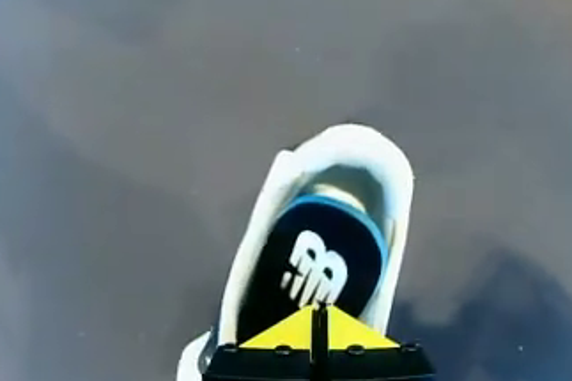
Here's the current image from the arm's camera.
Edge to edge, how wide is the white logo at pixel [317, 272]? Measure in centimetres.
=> 2.5 centimetres
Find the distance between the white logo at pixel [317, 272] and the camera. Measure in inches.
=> 6.3 inches
